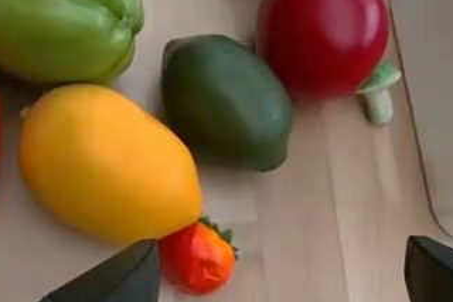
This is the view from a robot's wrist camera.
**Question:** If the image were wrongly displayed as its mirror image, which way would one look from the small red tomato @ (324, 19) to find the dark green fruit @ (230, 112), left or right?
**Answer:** right

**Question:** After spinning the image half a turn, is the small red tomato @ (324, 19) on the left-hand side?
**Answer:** yes

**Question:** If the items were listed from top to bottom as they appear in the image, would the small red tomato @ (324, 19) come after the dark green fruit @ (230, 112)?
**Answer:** no

